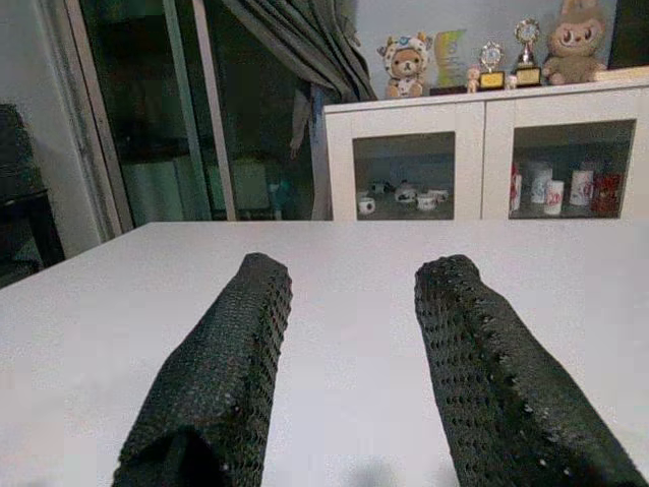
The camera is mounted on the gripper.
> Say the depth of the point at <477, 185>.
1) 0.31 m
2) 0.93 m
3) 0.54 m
2
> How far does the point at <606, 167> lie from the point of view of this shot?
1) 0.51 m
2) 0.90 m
2
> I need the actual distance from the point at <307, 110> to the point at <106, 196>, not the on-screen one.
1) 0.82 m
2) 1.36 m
1
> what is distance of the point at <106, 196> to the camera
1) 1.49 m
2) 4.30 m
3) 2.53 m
1
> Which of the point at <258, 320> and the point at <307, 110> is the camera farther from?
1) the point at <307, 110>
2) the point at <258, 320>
1
